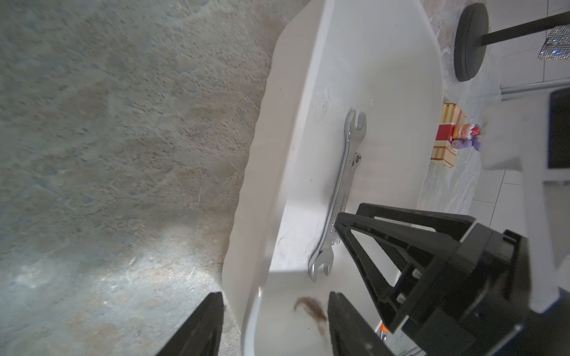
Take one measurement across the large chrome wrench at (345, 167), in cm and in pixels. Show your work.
Physical span ≈ 15.0 cm
Edge pixels: (320, 265), (360, 113)
Span in the image = √((360 - 320)² + (265 - 113)²) = 157 px
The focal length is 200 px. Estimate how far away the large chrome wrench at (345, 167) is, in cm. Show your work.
Depth = focal length × physical span / span in the image = 200 × 15.0 / 157 = 19.1 cm
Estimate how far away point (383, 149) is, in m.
0.20
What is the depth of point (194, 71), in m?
0.12
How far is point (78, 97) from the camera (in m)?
0.10
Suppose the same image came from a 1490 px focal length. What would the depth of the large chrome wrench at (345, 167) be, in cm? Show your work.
Depth = focal length × physical span / span in the image = 1490 × 15.0 / 157 = 142.4 cm
